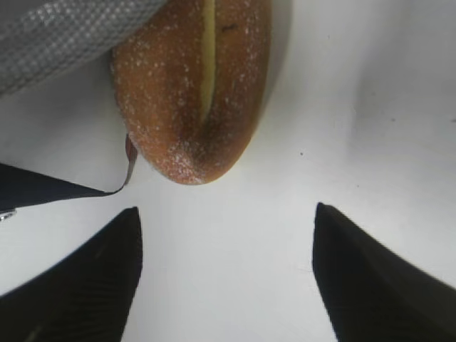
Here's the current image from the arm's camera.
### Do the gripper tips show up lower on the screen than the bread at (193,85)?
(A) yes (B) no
A

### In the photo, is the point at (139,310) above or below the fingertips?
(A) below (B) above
A

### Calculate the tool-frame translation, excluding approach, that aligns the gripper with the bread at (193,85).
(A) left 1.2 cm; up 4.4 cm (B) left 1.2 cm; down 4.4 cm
A

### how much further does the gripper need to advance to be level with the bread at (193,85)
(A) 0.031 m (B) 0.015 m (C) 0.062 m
A

